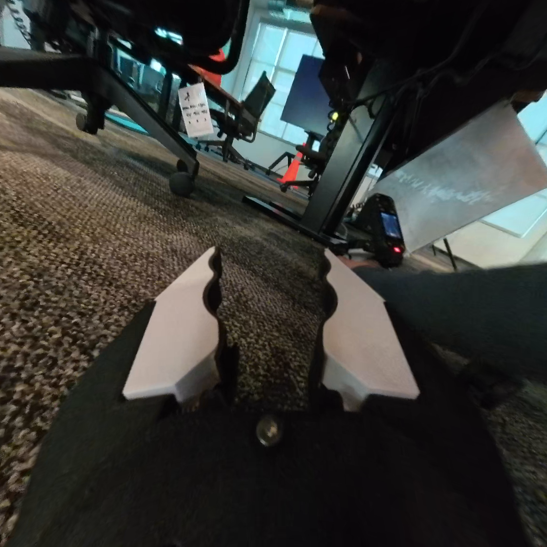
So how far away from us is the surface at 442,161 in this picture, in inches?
29.7 inches.
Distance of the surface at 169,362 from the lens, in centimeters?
6.8 centimeters.
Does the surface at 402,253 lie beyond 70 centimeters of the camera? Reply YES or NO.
NO.
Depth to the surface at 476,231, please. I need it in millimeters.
4284 millimeters.
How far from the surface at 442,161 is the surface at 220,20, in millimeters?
755 millimeters.
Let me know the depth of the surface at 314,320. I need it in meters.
0.324 meters.
